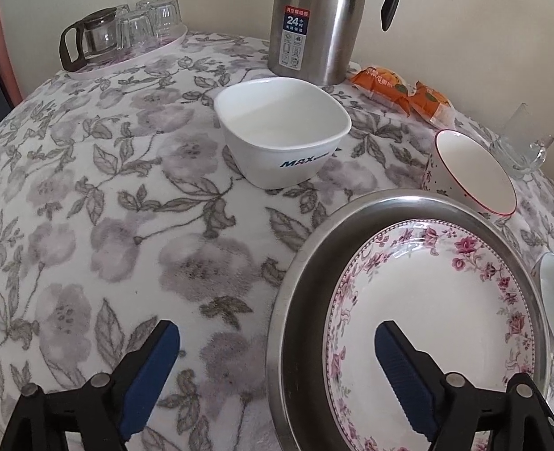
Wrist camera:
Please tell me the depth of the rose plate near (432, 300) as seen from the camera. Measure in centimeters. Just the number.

17.6

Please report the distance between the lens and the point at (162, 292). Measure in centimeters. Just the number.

18.7

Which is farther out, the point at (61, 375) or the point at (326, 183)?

point at (326, 183)

